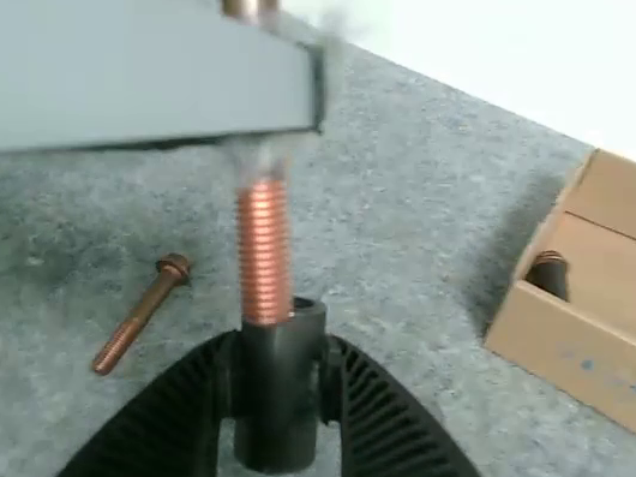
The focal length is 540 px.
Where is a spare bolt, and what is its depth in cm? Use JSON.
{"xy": [142, 312], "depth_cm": 27.5}
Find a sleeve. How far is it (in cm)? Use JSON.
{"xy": [275, 407], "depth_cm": 11.0}
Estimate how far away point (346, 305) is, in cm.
29.9
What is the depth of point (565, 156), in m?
0.429
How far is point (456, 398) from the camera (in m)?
0.263
